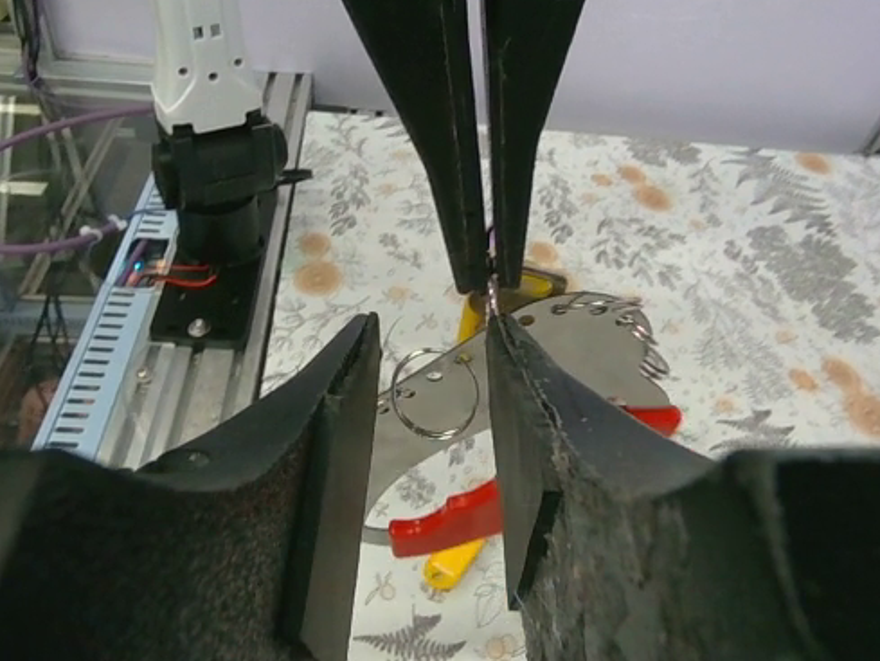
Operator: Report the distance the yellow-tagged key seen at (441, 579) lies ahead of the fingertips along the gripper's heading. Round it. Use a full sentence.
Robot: The approach depth from the fingertips to the yellow-tagged key seen at (441, 579) is about 0.03 meters.
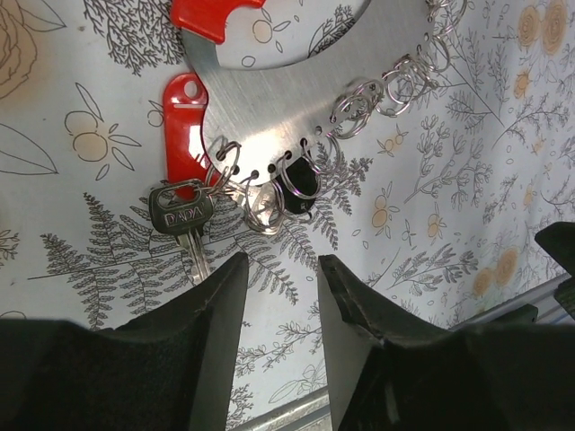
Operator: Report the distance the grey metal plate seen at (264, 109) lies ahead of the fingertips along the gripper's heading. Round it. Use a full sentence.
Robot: The approach depth from the fingertips to the grey metal plate seen at (264, 109) is about 0.05 meters.
